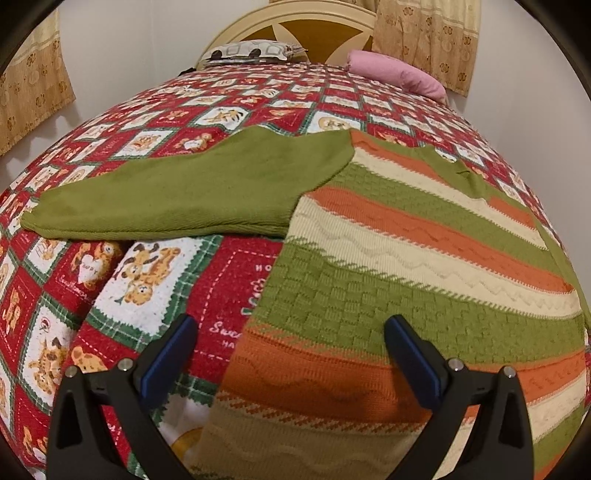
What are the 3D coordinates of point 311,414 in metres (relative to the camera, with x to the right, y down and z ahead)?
(0.009, 0.066, 0.075)

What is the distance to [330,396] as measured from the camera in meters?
0.080

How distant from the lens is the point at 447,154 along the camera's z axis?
29.2 centimetres

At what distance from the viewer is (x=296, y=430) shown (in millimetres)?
70

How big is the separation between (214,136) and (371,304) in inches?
10.74

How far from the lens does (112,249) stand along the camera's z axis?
0.140m

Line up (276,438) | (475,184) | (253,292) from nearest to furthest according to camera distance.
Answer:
(276,438) < (253,292) < (475,184)

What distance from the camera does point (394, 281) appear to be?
11.8 cm

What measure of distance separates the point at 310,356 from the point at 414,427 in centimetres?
6.4

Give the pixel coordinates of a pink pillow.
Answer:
(399, 72)

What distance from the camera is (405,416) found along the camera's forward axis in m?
0.073

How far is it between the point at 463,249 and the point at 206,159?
0.246 metres

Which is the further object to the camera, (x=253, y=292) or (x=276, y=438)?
(x=253, y=292)

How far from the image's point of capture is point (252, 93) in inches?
15.81

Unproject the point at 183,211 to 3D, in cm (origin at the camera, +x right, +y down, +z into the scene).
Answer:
(-7.3, -2.9, 14.3)

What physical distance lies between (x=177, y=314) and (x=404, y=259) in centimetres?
13.6

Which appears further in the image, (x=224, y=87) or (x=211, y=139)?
(x=224, y=87)

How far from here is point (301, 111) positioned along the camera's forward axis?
298 mm
